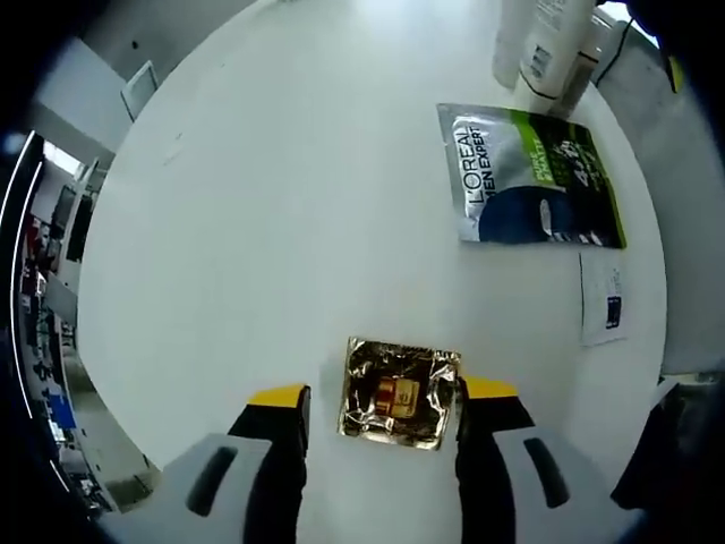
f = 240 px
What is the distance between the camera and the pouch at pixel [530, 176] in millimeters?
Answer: 126 millimeters.
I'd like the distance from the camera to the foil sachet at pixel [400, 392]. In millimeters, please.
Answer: 121 millimeters.
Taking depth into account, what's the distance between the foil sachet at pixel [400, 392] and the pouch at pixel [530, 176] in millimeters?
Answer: 161 millimeters.
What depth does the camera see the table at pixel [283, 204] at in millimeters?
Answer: 158 millimeters.
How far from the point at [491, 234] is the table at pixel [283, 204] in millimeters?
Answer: 138 millimeters.
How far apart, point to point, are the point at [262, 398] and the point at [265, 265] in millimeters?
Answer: 94 millimeters.
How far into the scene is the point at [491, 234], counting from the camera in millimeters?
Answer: 127 millimeters.
